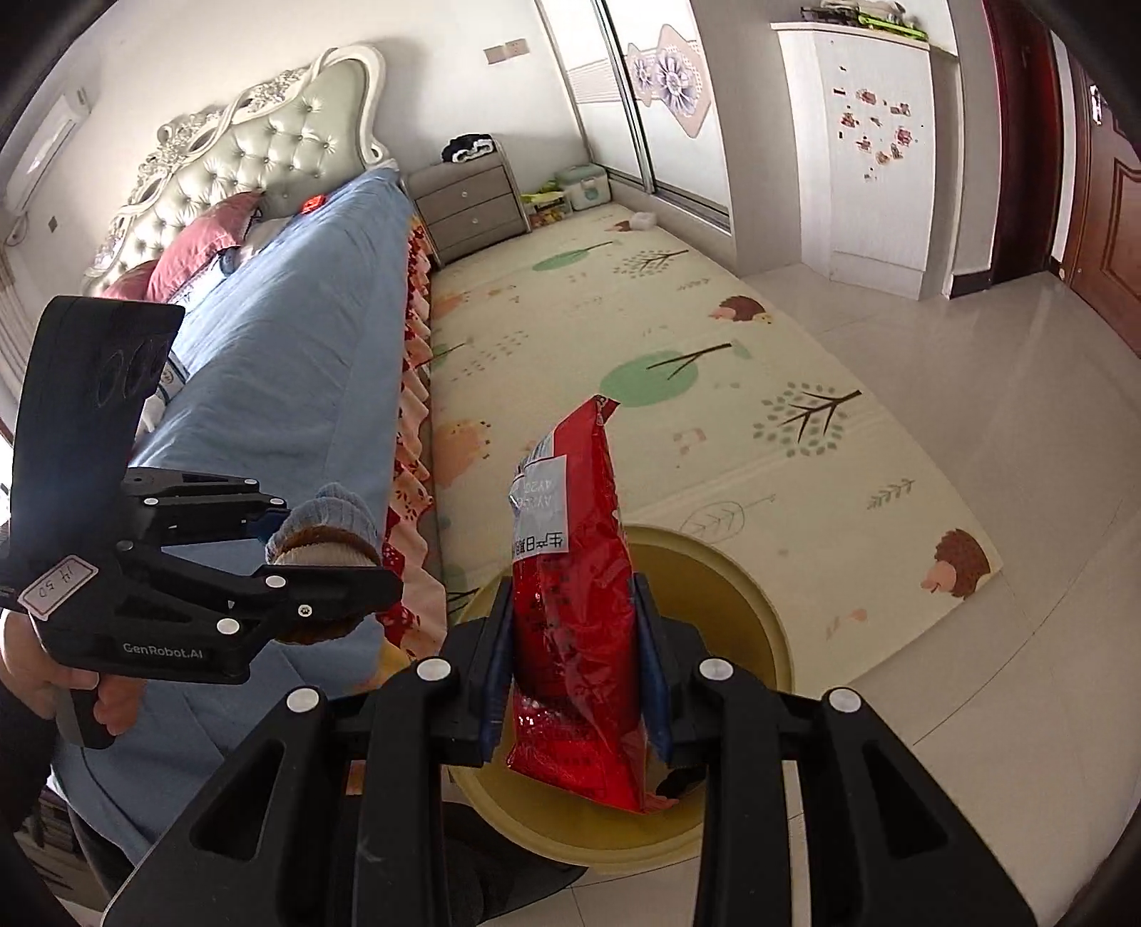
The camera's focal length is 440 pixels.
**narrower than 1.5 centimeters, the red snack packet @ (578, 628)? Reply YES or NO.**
NO

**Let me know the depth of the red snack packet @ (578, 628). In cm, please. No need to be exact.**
10

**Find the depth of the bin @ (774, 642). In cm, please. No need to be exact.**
29

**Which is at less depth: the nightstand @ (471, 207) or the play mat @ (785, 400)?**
play mat

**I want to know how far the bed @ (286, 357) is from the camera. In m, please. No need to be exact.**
0.43

